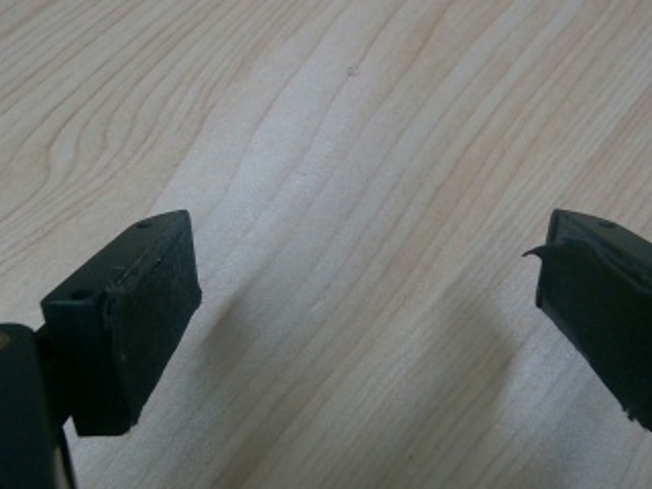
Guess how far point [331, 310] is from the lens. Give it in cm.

11.1 cm

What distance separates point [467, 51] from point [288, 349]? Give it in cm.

11.5 cm

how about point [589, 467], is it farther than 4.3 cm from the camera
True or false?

True

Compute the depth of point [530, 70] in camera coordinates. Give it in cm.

14.5 cm

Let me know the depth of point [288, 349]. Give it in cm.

10.7 cm

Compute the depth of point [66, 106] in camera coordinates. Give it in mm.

136 mm

